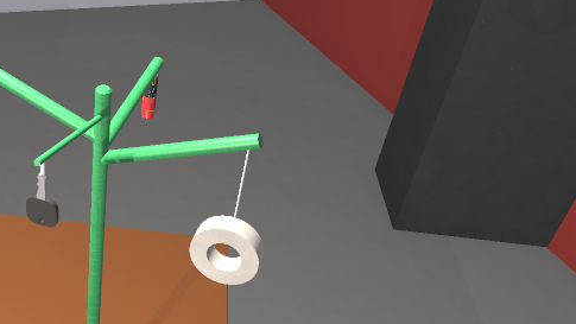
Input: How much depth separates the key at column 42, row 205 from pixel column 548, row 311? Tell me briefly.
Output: Roughly 1775 millimetres.
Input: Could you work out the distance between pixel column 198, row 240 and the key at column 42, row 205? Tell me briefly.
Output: Roughly 151 millimetres.
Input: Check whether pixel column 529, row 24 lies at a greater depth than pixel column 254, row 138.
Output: yes
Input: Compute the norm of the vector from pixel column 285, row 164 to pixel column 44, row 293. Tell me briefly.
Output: About 1760 millimetres.
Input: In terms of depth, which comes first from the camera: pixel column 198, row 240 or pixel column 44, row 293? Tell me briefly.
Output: pixel column 198, row 240
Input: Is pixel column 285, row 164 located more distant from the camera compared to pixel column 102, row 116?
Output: yes
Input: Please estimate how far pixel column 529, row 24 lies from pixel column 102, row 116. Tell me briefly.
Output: About 1720 millimetres.
